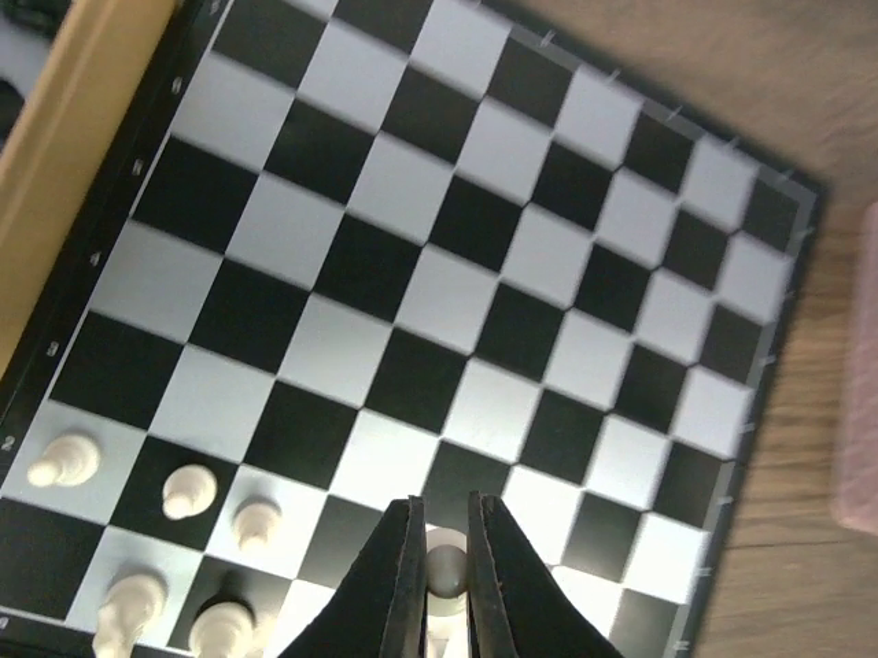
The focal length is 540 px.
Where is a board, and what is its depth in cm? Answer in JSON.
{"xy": [398, 250], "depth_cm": 19.9}
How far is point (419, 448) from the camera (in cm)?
19.8
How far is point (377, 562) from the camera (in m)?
0.067
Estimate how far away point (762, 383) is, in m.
0.238
